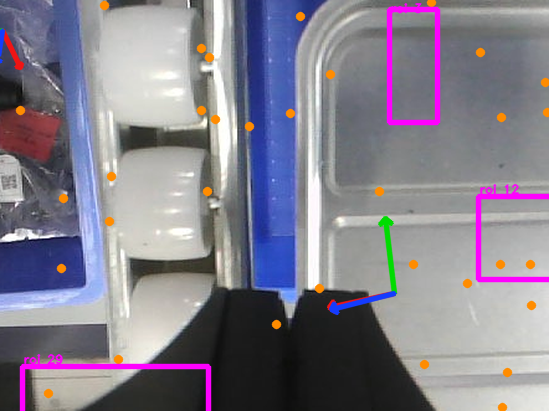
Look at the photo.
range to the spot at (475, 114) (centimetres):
16.5
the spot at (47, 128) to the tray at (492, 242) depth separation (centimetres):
45.1
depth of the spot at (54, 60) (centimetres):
61.2
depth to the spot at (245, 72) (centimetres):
19.1
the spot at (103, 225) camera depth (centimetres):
19.3
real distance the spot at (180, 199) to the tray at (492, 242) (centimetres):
8.9
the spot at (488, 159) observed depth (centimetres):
16.9
